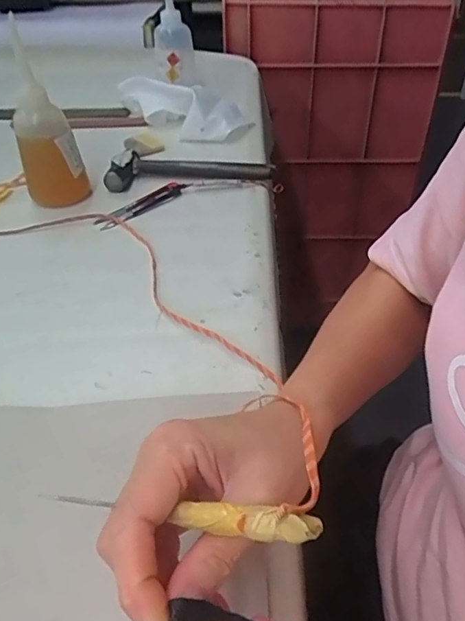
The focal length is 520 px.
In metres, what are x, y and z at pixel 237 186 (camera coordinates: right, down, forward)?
(0.006, -0.144, 0.616)

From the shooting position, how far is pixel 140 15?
1.069 metres

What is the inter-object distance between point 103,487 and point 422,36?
1.122 meters

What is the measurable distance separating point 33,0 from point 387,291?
1094mm

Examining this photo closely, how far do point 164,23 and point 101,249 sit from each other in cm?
51.5

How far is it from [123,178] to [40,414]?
0.343 m

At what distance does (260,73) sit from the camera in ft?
3.606

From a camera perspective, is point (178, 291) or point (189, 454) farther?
point (178, 291)

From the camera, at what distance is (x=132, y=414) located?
0.356m

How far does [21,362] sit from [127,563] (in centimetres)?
24.4

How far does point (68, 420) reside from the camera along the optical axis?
0.356 m

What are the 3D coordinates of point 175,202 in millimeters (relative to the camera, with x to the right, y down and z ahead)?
(-64, -120, 593)

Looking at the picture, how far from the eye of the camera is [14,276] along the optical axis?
499 millimetres

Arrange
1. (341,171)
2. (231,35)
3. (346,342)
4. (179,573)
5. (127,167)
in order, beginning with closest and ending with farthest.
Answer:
(179,573), (346,342), (127,167), (231,35), (341,171)

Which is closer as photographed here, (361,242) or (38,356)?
(38,356)

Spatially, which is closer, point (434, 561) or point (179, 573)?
point (179, 573)

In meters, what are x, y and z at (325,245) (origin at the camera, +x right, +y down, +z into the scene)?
(0.244, -0.168, 1.357)

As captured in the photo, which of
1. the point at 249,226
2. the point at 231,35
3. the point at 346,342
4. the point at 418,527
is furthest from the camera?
the point at 231,35

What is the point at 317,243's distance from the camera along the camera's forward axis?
1.352 m

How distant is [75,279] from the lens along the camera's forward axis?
48.6 cm

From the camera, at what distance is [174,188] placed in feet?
1.991

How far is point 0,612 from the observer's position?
269mm

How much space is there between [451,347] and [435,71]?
103.7cm
